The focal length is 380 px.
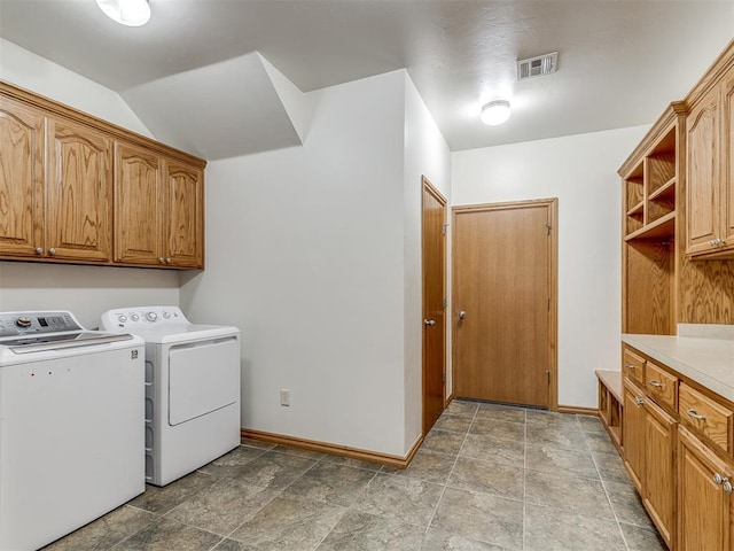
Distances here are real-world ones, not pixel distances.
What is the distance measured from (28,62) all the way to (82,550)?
2.75 meters

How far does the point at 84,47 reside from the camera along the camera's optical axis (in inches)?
89.4

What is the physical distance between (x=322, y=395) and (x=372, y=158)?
1713 millimetres

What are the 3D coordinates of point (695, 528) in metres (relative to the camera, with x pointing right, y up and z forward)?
(1.18, -0.91, 1.35)

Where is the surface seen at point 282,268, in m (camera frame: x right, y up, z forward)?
(-0.65, 0.06, 2.89)

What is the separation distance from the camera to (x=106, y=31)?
6.97 ft

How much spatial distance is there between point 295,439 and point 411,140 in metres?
2.33

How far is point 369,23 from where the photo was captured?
2055 mm

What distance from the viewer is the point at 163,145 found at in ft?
9.30

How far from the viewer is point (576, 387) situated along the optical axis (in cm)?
350

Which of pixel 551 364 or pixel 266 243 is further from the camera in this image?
pixel 551 364

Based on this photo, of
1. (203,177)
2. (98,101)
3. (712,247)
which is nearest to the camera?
(712,247)

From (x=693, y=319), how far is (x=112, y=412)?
3.26 metres

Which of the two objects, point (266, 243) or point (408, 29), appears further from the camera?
point (266, 243)

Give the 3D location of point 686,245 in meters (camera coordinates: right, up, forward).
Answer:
(1.80, 0.17, 2.12)

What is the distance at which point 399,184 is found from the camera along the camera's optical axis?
2498 millimetres

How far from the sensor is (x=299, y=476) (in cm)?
237

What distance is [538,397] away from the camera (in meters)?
3.63

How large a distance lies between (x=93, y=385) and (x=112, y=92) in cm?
215

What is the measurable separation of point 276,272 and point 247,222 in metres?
0.50

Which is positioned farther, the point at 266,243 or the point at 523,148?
the point at 523,148

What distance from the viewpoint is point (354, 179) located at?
8.66ft

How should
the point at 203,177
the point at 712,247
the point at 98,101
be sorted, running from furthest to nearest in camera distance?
the point at 203,177
the point at 98,101
the point at 712,247
